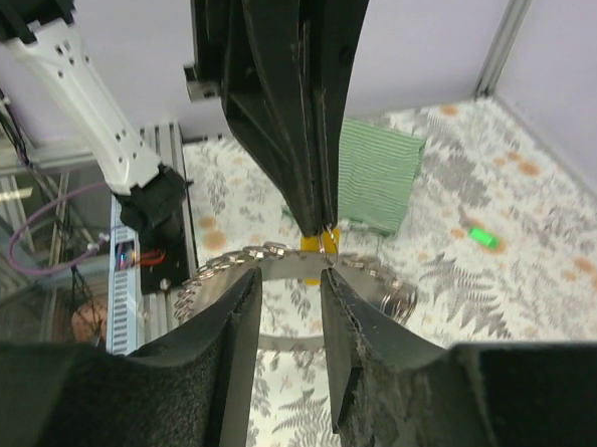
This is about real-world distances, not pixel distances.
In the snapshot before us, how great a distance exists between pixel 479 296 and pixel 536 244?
0.15m

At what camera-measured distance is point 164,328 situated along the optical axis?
53.8 cm

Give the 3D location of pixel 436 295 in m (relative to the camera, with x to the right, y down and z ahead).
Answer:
(0.203, 0.106, 0.578)

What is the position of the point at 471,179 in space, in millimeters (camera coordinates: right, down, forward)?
(323, -82, 734)

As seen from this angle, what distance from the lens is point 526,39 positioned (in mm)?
818

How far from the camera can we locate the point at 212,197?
0.69 metres

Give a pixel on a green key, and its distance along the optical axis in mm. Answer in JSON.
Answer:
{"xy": [483, 238], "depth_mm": 643}

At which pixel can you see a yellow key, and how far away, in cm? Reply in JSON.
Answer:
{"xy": [314, 246], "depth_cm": 20.1}

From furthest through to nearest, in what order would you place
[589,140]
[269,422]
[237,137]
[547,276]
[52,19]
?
[589,140] > [547,276] > [269,422] > [52,19] > [237,137]

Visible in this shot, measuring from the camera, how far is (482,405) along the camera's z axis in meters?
0.03

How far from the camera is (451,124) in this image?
2.749 ft

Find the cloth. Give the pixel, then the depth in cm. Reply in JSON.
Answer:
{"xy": [376, 176], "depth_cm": 71.4}

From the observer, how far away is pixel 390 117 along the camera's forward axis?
0.85m

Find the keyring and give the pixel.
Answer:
[235, 263]

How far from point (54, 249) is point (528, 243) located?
0.77 metres

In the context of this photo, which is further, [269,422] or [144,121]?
[144,121]

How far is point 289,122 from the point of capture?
165 mm

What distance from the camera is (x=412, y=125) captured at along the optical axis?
2.732 ft

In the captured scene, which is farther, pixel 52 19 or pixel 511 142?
pixel 511 142

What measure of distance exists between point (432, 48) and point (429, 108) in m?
0.13

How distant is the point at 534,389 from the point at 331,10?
0.482 ft
